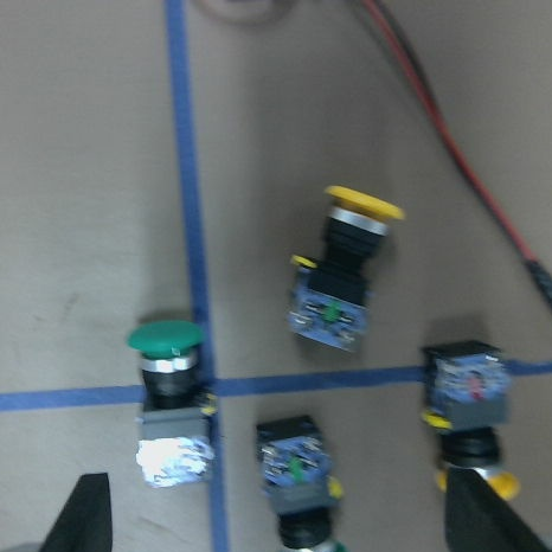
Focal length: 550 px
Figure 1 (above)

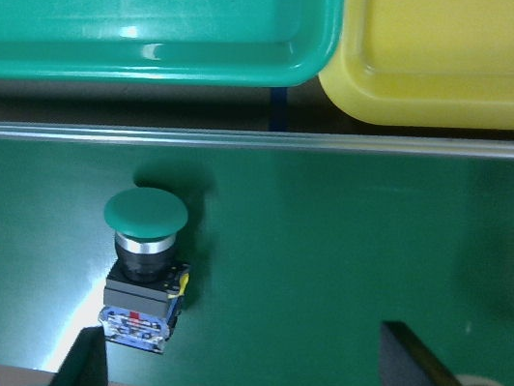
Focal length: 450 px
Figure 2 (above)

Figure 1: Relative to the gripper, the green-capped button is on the left.
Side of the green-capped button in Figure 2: left.
